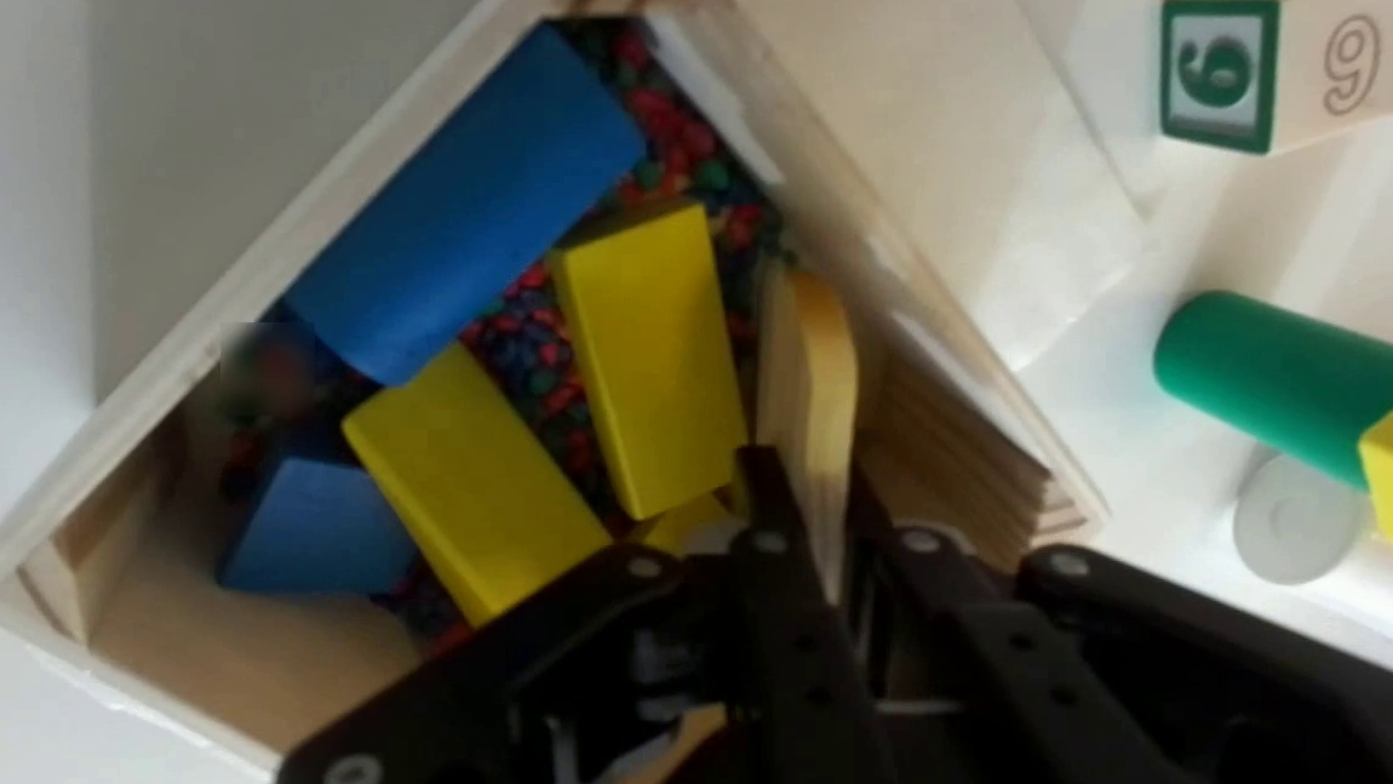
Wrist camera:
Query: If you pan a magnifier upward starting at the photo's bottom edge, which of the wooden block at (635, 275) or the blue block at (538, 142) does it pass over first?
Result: the wooden block
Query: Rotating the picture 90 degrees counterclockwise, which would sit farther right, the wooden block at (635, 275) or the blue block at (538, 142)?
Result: the wooden block
